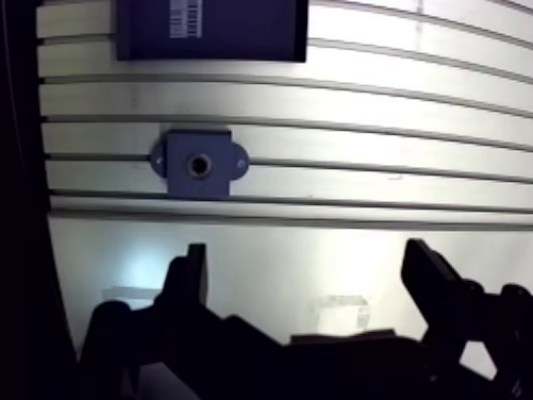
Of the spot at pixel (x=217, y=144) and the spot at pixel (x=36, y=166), the spot at pixel (x=36, y=166) is lower.
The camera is 0.480 metres above the table.
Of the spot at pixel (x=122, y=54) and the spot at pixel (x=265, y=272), the spot at pixel (x=265, y=272) is lower.
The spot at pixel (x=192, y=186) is 0.019 metres above the table.
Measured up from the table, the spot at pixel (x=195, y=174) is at 0.019 metres.
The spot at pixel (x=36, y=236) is 0.018 metres above the table.
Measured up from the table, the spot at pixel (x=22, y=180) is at 0.016 metres.
